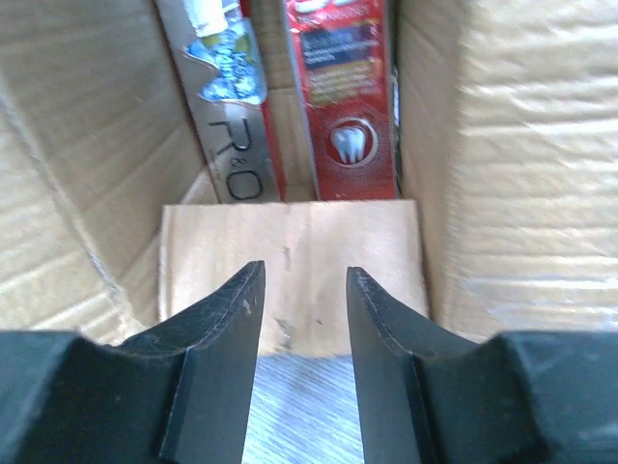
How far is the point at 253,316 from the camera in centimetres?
13.0

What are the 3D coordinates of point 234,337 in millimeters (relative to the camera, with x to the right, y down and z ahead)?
(-20, 27, 97)

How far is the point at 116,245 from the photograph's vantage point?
178 mm

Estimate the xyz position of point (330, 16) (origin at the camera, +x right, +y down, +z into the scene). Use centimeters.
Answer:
(1.1, -11.5, 20.2)

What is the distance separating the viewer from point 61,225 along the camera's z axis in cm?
15.4

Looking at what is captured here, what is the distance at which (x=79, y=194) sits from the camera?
0.158 m

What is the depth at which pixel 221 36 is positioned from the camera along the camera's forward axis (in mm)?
211

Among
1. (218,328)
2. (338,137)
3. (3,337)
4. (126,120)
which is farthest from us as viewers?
(338,137)

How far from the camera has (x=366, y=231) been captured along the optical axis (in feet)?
0.687

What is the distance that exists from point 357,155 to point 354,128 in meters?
0.018

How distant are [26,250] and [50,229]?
0.038 ft

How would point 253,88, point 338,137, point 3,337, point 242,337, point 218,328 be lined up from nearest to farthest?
point 3,337
point 218,328
point 242,337
point 253,88
point 338,137

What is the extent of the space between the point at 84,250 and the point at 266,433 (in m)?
0.151

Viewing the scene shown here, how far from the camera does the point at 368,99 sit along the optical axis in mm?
228

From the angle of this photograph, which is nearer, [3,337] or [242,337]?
[3,337]

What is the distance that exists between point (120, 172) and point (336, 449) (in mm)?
194

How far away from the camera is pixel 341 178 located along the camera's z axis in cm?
26.0

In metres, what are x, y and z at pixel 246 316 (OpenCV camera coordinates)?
(-0.020, 0.026, 0.116)

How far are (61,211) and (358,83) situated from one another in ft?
0.549

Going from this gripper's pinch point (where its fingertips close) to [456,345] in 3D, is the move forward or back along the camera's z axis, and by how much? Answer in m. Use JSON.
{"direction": "back", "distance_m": 0.076}

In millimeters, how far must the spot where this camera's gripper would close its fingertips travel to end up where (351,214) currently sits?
74

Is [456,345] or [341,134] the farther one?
[341,134]

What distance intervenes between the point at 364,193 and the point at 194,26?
0.478 ft

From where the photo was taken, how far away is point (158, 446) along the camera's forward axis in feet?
0.193

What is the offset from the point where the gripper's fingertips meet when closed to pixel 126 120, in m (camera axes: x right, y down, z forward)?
(-0.088, -0.073, 0.037)

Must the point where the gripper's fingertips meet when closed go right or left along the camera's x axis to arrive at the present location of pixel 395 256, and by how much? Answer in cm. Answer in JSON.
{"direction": "right", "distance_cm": 4.8}
